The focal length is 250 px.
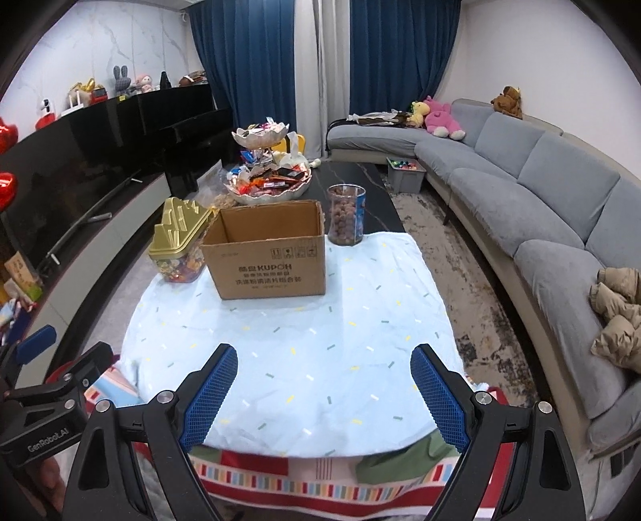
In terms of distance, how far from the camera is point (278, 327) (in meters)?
0.465

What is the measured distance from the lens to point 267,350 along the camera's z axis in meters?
0.428

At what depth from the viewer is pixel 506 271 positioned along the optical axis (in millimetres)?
834

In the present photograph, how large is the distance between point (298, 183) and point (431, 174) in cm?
129.4

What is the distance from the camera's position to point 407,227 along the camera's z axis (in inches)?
57.00

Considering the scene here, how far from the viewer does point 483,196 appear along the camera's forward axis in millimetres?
932

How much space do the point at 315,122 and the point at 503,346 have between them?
2614 mm

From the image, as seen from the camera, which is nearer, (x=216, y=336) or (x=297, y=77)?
(x=216, y=336)

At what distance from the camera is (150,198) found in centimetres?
137.1

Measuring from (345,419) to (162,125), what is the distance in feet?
7.755

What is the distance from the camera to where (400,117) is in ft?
6.461

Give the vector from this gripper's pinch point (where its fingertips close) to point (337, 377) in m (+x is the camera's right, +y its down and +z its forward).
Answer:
(0.020, 0.132, 0.256)

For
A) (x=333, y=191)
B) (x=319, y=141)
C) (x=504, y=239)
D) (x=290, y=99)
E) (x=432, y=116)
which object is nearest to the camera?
(x=333, y=191)

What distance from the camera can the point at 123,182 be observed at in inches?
50.79

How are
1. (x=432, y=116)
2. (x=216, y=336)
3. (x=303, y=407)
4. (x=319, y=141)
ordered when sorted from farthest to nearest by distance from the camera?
(x=319, y=141) → (x=432, y=116) → (x=216, y=336) → (x=303, y=407)

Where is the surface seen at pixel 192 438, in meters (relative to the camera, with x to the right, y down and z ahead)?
(-0.047, 0.057, 0.064)

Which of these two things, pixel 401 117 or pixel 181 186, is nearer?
pixel 181 186

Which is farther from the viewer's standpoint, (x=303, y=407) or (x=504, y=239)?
(x=504, y=239)

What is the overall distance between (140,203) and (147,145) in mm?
562

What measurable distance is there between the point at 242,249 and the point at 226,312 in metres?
0.155

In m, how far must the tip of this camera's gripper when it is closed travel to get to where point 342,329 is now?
0.338

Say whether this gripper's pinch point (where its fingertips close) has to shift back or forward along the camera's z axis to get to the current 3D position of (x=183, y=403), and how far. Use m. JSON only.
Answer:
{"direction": "back", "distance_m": 0.060}

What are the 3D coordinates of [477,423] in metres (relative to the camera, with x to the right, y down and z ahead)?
(0.053, 0.051, 0.062)

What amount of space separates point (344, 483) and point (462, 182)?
1346 millimetres

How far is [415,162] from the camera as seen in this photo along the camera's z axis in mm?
1810

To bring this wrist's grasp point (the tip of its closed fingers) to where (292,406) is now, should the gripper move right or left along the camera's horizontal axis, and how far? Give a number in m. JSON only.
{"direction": "left", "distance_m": 0.052}

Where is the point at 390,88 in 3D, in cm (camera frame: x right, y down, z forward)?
(74.1, -208.3, 209.8)
